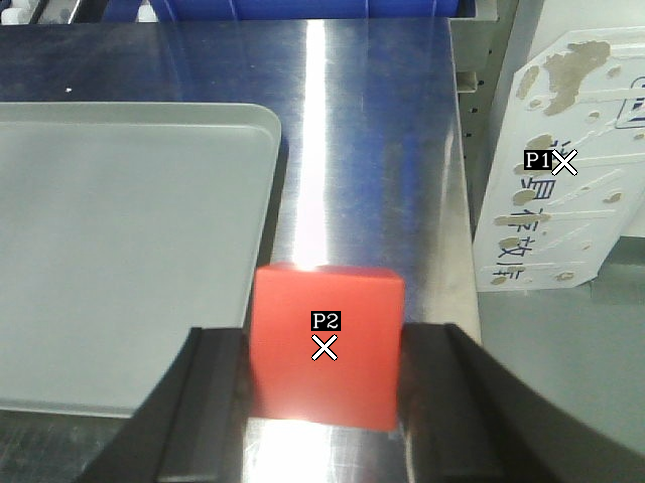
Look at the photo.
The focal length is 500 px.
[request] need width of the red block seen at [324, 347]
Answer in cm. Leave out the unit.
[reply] 3.1
